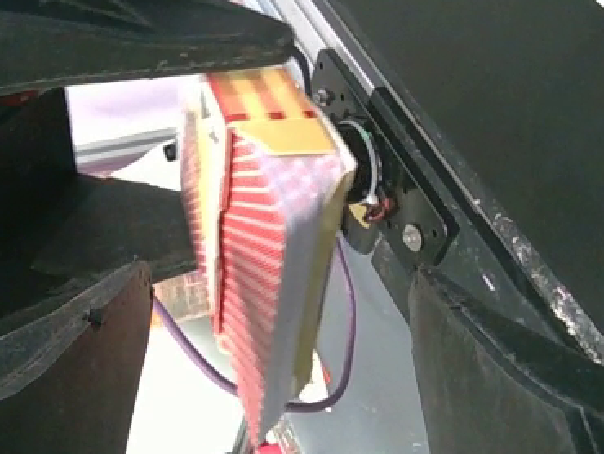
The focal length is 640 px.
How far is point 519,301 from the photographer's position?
15.40 inches

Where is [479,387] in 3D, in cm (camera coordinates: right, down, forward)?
(2.6, 2.4, 9.6)

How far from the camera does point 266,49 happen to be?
0.164 meters

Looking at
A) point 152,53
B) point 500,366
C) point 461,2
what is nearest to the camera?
point 500,366

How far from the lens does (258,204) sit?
13.8cm

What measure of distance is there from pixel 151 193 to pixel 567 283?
23.1 cm

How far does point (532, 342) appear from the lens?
97 mm

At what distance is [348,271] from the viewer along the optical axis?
22.87 inches

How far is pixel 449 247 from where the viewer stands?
437 millimetres

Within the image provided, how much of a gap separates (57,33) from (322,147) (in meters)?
0.065

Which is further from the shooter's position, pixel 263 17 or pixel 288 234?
pixel 263 17

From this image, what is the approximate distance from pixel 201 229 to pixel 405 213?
0.986 ft

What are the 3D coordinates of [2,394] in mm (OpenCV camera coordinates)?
(-34, 19, 73)

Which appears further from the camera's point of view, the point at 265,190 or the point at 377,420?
the point at 377,420

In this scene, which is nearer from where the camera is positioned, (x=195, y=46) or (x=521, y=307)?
(x=195, y=46)

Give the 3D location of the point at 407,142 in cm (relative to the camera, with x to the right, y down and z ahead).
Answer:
(7.4, -6.0, 45.3)

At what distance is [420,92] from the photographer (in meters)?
0.424

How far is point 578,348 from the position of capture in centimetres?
36.7

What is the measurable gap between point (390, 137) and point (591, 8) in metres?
0.189

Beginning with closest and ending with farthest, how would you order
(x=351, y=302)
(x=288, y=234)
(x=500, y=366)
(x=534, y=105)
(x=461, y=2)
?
(x=500, y=366) < (x=288, y=234) < (x=534, y=105) < (x=461, y=2) < (x=351, y=302)

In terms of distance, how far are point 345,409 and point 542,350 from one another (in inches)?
23.12

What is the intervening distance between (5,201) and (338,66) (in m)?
0.352

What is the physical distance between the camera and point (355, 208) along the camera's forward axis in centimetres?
52.9
